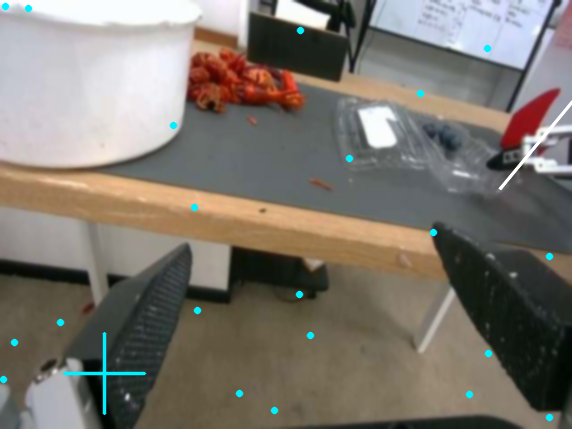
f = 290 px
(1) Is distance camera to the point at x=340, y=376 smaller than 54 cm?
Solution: no
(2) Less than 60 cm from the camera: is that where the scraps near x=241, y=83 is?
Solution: yes
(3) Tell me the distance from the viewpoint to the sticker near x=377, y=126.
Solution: roughly 38.2 cm
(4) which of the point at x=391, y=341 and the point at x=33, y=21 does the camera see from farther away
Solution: the point at x=391, y=341
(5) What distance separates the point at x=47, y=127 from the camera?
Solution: roughly 19.7 cm
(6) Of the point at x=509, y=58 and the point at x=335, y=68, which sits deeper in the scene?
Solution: the point at x=509, y=58
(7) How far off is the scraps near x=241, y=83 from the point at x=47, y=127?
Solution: roughly 25.7 cm
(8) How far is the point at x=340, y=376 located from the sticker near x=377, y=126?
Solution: roughly 85.7 cm
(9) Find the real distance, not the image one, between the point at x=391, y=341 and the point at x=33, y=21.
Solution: roughly 129.3 cm
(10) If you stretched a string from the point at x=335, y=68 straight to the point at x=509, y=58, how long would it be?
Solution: roughly 273.6 cm
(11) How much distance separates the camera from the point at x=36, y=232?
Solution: roughly 100.7 cm
